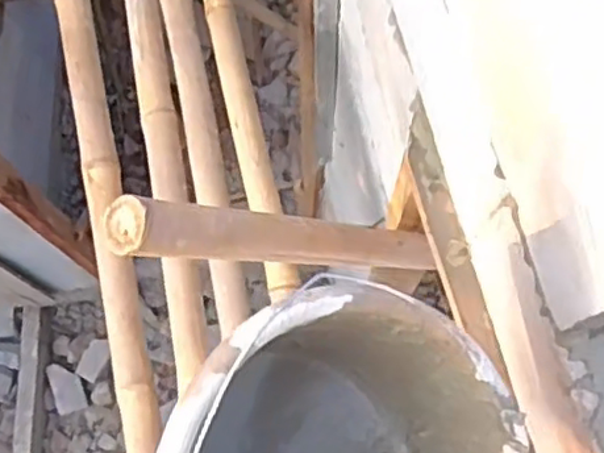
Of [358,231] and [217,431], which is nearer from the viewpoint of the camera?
[217,431]

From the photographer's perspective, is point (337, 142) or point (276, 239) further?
point (337, 142)

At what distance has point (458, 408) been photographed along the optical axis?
57.1 centimetres

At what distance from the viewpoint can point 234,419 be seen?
629 millimetres

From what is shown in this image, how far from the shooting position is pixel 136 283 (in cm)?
123.6

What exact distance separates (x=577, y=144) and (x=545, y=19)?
10.3 centimetres

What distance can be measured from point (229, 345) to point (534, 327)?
403 mm

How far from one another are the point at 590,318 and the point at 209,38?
3.287 feet

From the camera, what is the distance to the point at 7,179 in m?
2.153

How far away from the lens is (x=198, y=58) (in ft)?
4.659

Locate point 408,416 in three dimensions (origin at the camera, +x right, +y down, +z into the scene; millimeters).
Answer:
(83, 148, 611)

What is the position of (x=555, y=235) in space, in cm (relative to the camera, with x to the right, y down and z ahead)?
(20.3, 0.7, 63.3)

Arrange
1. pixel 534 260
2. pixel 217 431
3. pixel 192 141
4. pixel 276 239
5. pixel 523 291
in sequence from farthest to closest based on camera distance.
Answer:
1. pixel 192 141
2. pixel 276 239
3. pixel 523 291
4. pixel 534 260
5. pixel 217 431

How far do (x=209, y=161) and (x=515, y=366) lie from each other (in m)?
0.708

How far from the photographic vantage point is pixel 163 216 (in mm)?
751

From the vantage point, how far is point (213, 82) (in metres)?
1.418

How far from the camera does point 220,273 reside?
20.94 inches

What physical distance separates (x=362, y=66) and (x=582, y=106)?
81.6cm

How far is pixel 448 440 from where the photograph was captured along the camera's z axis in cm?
58.7

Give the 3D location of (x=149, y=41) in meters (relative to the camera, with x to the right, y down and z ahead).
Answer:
(-0.275, -0.333, 1.402)

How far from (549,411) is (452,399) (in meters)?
0.242

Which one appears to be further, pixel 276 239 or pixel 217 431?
pixel 276 239

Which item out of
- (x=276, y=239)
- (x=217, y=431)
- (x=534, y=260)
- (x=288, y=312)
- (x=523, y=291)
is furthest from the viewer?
(x=276, y=239)
